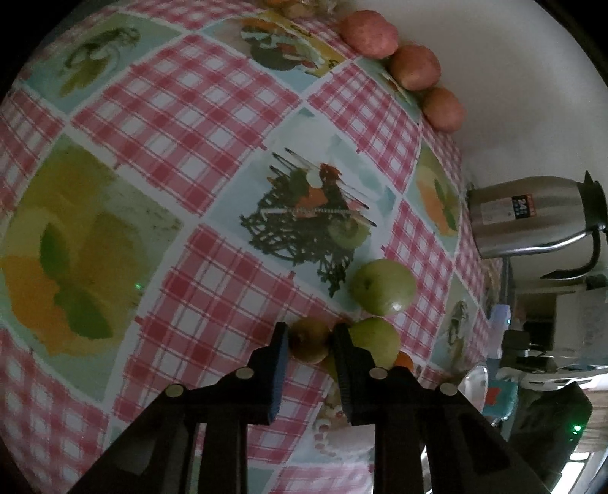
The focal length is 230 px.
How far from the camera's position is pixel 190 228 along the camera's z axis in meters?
0.111

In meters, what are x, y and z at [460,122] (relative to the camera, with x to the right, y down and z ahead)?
(0.228, -0.216, 0.243)

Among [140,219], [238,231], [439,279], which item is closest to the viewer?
[140,219]

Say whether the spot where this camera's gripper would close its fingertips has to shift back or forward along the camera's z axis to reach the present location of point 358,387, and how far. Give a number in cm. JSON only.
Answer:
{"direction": "back", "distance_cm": 5.9}

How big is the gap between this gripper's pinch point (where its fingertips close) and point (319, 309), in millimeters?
21

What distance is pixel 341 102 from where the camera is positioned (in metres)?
0.171

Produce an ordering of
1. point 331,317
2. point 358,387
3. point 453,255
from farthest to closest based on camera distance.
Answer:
point 453,255 → point 331,317 → point 358,387

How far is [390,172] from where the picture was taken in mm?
196

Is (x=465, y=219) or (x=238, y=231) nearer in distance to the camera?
(x=238, y=231)

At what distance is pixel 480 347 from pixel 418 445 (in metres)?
0.405

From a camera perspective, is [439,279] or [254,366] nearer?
[254,366]

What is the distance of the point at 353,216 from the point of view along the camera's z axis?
0.169m

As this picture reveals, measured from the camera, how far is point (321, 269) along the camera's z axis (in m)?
0.151

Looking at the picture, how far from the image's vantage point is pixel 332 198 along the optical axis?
0.160 metres

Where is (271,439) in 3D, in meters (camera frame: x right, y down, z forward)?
(-0.025, 0.115, 0.124)

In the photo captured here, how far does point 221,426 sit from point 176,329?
0.070m

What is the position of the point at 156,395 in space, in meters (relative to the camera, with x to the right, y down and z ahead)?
(-0.082, 0.069, 0.093)

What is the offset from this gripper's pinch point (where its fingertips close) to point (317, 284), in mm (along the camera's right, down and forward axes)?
(7, -24, 19)

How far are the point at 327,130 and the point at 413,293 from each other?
5.50 inches

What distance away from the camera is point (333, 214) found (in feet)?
0.522

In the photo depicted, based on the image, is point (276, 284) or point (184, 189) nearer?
point (184, 189)

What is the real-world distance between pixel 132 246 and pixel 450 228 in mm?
313

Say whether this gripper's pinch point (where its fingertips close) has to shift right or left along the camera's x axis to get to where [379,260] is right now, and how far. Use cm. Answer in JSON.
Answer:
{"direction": "right", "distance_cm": 4.7}

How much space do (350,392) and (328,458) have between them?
0.139 metres

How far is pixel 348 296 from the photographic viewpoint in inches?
6.37

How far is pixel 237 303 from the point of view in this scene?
0.122m

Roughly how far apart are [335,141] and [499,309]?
0.492 metres
